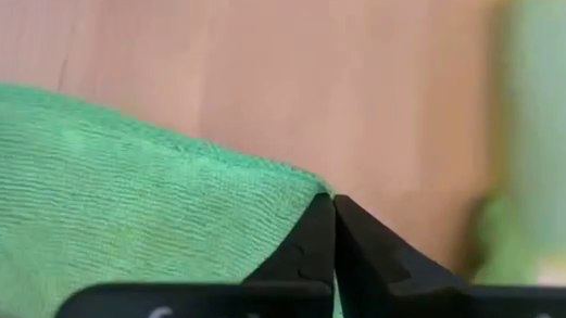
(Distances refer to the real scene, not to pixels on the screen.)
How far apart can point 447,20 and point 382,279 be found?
24.2cm

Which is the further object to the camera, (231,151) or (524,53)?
(524,53)

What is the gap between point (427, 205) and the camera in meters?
0.230

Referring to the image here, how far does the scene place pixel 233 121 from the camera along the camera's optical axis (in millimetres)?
178

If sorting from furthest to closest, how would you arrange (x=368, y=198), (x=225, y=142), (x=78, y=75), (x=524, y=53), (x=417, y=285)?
(x=524, y=53), (x=368, y=198), (x=225, y=142), (x=78, y=75), (x=417, y=285)

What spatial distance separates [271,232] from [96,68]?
10.7 centimetres

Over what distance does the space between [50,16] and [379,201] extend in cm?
18.9

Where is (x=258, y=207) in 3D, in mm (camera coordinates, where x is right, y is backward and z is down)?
(-12, -171, 24)

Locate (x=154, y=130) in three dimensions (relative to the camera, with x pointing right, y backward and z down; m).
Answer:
(-0.058, -0.161, -0.013)

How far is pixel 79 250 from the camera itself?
0.144 meters

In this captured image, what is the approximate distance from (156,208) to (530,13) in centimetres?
29.6

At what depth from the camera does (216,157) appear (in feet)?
0.560

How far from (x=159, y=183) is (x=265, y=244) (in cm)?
5.7

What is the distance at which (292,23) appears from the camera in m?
0.195

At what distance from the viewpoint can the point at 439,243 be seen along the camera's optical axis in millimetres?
233

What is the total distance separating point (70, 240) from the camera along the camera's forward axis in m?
0.143

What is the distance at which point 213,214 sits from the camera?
0.543 feet

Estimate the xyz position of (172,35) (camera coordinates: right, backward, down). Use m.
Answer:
(-0.052, -0.168, -0.059)

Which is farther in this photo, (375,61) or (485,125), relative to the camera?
(485,125)

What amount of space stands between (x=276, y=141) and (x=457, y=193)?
14.1cm

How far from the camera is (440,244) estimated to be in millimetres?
233

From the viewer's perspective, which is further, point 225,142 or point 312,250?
point 225,142

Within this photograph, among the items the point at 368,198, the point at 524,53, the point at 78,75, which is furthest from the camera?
the point at 524,53
